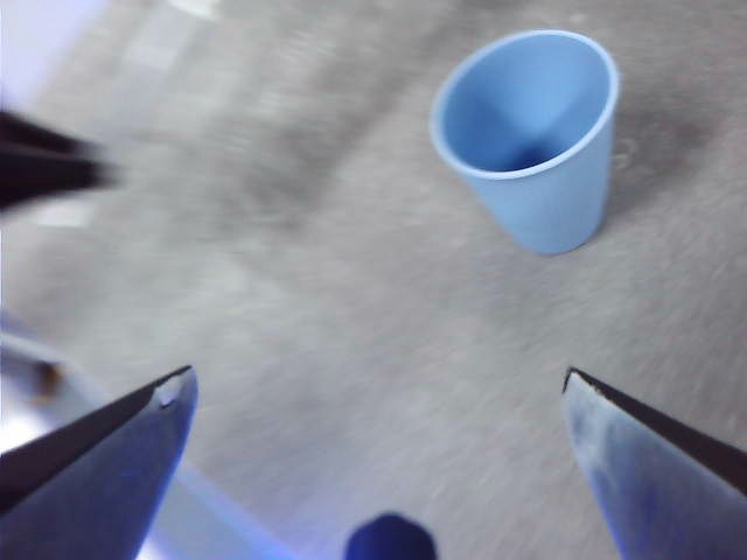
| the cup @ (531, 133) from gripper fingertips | 21 cm |
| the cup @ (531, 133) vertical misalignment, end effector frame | 4 cm up |
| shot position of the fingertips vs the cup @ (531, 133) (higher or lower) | lower |
